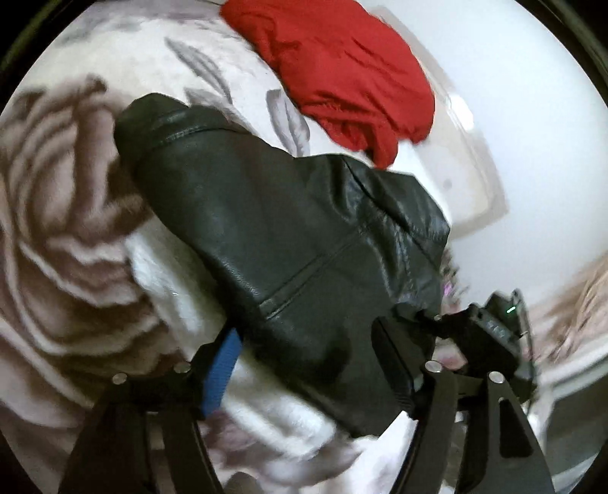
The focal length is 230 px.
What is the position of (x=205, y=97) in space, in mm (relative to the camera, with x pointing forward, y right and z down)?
(239, -132, -220)

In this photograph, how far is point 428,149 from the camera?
0.895 meters

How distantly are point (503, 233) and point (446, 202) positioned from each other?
0.426 m

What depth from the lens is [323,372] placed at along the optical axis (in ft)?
0.430

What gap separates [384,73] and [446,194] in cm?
73.4

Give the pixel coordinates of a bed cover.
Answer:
(68,236)

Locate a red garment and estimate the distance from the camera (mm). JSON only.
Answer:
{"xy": [342, 76], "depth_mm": 428}

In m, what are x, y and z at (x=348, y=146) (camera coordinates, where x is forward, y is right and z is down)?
(0.560, 0.119, -0.299)

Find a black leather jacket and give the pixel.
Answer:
[289,236]

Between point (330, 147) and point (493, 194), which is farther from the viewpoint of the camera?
point (493, 194)

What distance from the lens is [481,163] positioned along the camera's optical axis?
822 millimetres

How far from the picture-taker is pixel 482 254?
3.573ft

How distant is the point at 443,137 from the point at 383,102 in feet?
1.818

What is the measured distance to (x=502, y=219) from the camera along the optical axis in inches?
36.04

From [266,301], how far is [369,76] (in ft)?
2.099

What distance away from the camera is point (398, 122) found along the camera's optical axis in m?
0.585

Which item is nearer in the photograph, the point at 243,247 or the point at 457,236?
the point at 243,247

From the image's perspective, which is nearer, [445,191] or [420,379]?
[420,379]

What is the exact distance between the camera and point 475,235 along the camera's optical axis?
1.045 metres

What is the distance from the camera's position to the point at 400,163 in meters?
0.747
